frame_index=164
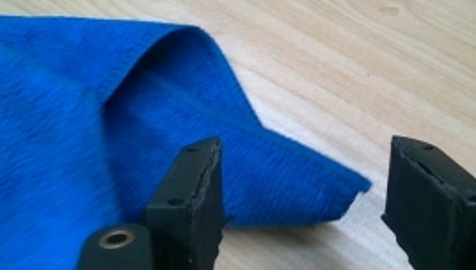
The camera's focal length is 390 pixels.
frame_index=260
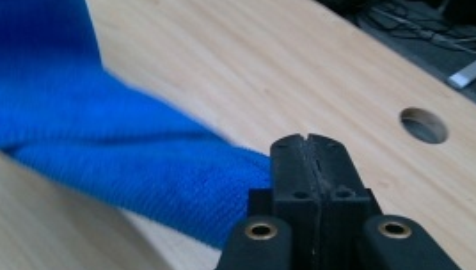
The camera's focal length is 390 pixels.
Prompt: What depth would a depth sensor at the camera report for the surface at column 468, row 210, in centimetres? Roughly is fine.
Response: 30

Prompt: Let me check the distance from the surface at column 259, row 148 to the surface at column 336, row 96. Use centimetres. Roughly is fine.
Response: 11

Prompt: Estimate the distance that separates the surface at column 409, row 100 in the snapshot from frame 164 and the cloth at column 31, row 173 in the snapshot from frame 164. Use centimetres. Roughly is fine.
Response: 15

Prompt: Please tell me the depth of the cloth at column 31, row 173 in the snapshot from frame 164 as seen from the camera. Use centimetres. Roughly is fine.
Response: 13

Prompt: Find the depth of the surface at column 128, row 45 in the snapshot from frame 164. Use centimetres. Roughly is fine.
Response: 15

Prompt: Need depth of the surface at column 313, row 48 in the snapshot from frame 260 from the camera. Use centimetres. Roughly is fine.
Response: 42

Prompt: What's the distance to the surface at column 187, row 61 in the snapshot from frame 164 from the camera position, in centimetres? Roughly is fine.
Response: 16

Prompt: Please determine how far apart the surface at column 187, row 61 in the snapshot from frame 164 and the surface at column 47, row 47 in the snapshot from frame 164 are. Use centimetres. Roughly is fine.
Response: 6

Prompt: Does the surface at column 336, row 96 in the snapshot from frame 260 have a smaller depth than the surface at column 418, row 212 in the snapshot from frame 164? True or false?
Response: false

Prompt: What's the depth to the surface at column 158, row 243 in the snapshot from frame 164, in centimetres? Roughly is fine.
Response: 7

